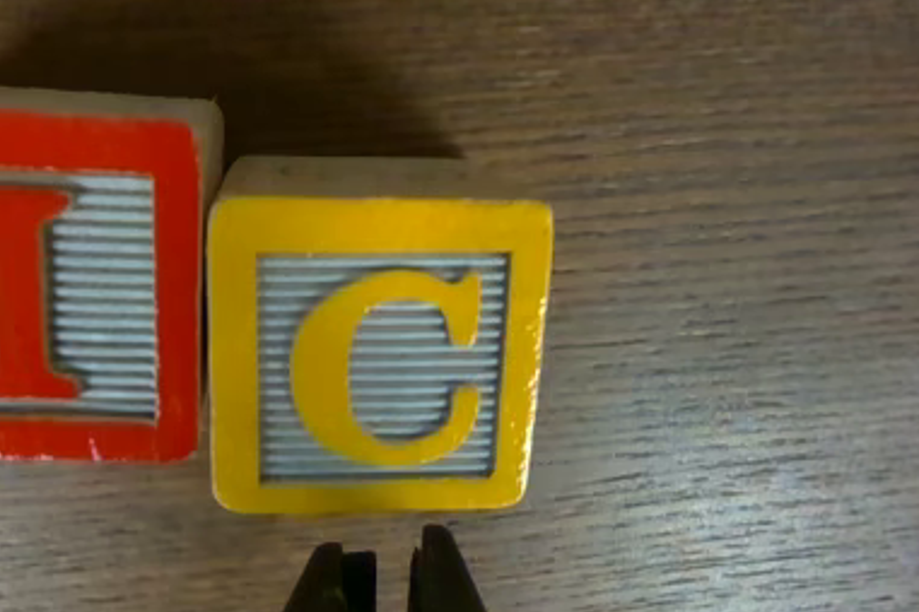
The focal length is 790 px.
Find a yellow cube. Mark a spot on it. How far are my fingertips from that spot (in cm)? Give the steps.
Where the fingertips would meet: at (356, 584), depth ≈ 9.5 cm
Yellow cube: at (375, 271), depth ≈ 6.8 cm
Forward = object depth - fingertip depth = 6.8 - 9.5 = -2.7 cm
Right of the fingertips ≈ 0.2 cm
Down from the fingertips ≈ -3.7 cm
Straight-line distance = √(forward² + right² + down²) = √((-2.7)² + 0.2² + (-3.7)²) = 4.6 cm
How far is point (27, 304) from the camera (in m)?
0.065
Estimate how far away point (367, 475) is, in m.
0.074
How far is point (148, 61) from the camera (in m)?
0.089
